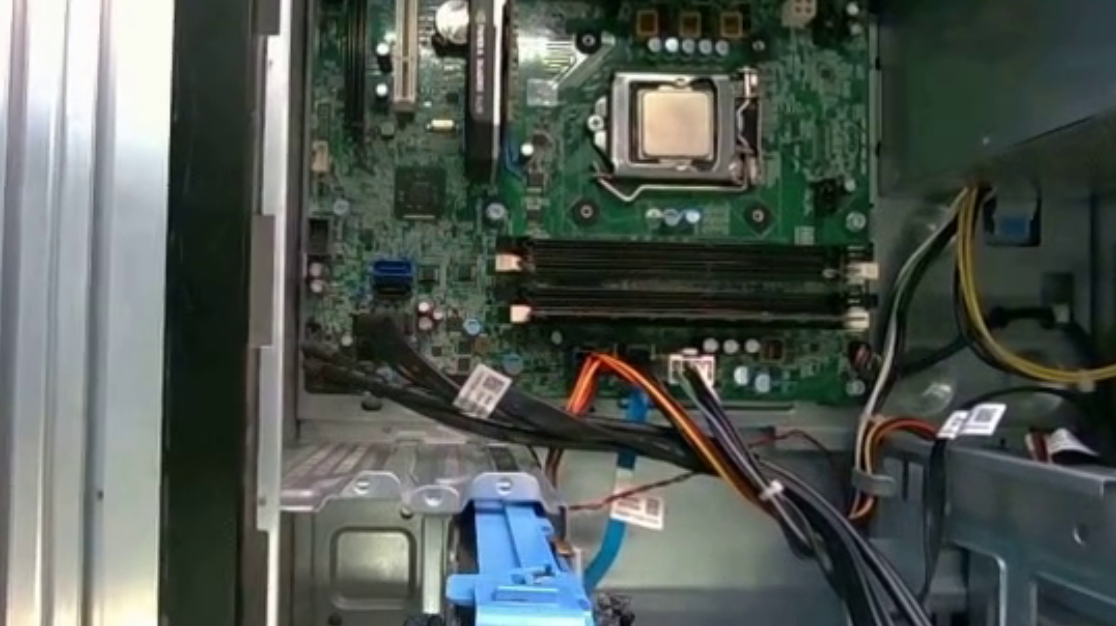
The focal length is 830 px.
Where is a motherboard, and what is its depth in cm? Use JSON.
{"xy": [590, 54], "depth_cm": 35.4}
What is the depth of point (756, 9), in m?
0.356
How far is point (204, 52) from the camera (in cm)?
19.5
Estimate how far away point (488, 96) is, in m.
0.284
